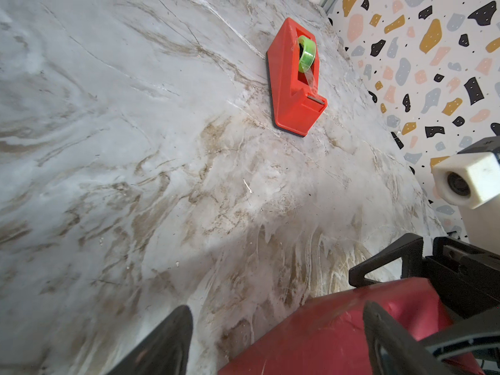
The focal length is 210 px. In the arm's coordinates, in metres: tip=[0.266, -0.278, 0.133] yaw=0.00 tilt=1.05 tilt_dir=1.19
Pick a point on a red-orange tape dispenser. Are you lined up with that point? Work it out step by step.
Red-orange tape dispenser: at (294, 81)
Spot straight below the gripper: (202, 317)
Error right in the picture ≈ 0.070 m
Error up in the picture ≈ 0.275 m
Picture right, in the arm's axes = (cos(yaw), sin(yaw)) = (cos(0.00), sin(0.00)) = (1.000, 0.000)
Picture up, in the arm's axes = (-sin(yaw), cos(yaw)) = (0.000, 1.000)
Move = error right × picture right + error up × picture up = 0.070 × (1.000, 0.000) + 0.275 × (0.000, 1.000) = (0.070, 0.275) m
New position = tip + move = (0.266, -0.278) + (0.070, 0.275) = (0.336, -0.003) m
Distance to move = √(0.070² + 0.275²) = 0.284 m
Lined up (within 0.02 m)? 0.284 ≥ 0.02, so no
